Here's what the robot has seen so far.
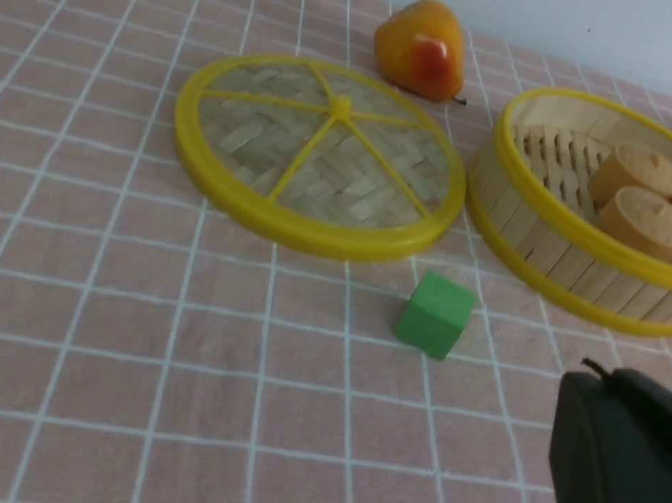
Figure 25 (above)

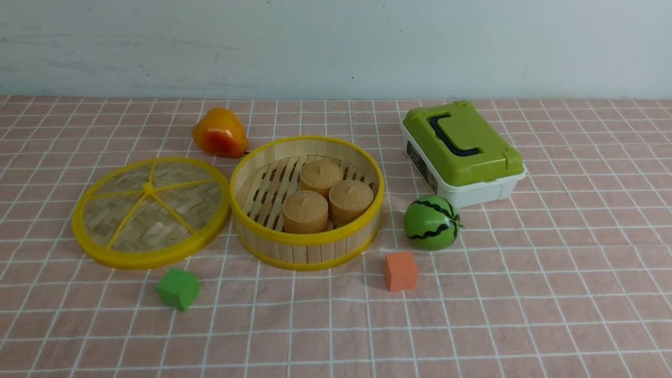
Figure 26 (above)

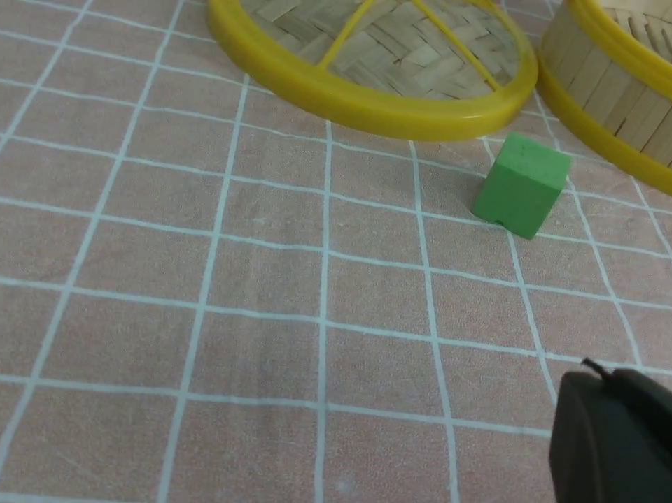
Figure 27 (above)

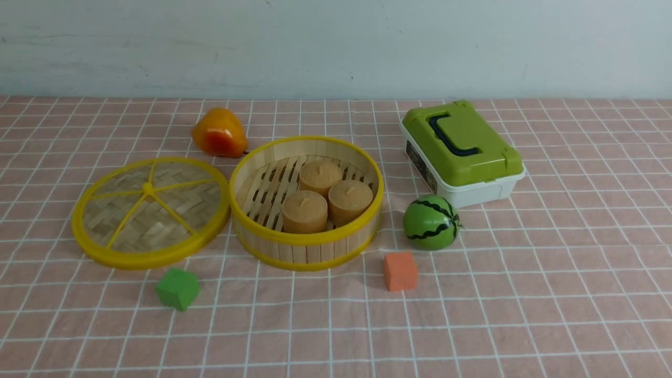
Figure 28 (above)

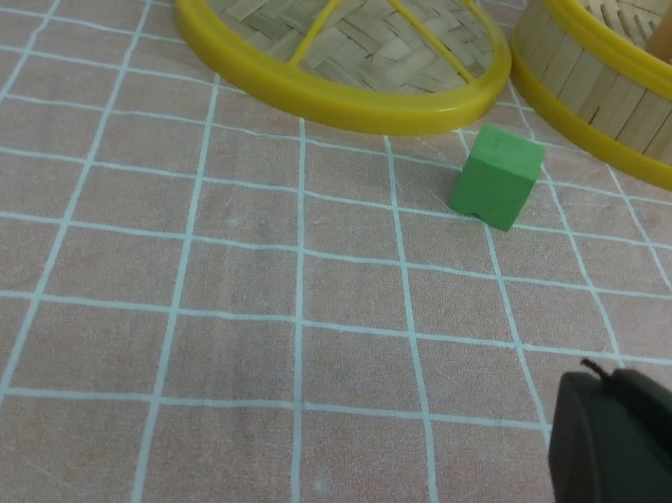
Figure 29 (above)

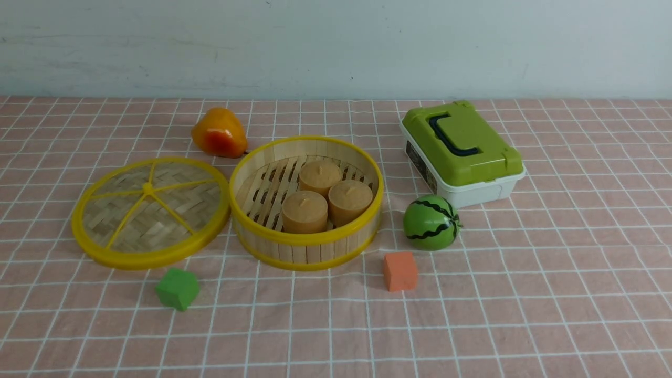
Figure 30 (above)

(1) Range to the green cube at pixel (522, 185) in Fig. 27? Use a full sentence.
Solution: Along the camera's viewing axis, the green cube at pixel (522, 185) in Fig. 27 is 310 millimetres out.
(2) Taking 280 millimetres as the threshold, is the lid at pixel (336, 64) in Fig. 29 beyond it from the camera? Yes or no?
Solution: yes
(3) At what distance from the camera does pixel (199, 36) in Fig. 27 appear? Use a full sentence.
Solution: The range from the camera to pixel (199, 36) in Fig. 27 is 386 millimetres.
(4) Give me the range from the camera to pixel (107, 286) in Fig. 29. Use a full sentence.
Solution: From where the picture was taken, pixel (107, 286) in Fig. 29 is about 249 millimetres away.
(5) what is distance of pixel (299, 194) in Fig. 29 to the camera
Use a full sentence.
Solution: Measured from the camera, pixel (299, 194) in Fig. 29 is 311 millimetres away.
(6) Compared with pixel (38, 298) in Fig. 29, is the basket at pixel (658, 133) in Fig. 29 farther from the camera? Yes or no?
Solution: yes
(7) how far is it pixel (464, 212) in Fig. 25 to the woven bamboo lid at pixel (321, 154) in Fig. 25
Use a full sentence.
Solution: The distance separating pixel (464, 212) in Fig. 25 and the woven bamboo lid at pixel (321, 154) in Fig. 25 is roughly 131 millimetres.
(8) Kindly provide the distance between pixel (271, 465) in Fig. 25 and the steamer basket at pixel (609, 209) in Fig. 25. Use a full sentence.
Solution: Measured point to point, pixel (271, 465) in Fig. 25 and the steamer basket at pixel (609, 209) in Fig. 25 are 298 millimetres apart.
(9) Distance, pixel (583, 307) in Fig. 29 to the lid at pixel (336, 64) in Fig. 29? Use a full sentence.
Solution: Pixel (583, 307) in Fig. 29 and the lid at pixel (336, 64) in Fig. 29 sit about 189 millimetres from each other.
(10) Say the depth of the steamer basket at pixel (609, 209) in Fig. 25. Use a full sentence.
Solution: From where the picture was taken, the steamer basket at pixel (609, 209) in Fig. 25 is about 447 millimetres away.
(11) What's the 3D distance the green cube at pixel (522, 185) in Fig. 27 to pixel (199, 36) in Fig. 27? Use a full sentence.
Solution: The actual distance between the green cube at pixel (522, 185) in Fig. 27 and pixel (199, 36) in Fig. 27 is close to 213 millimetres.
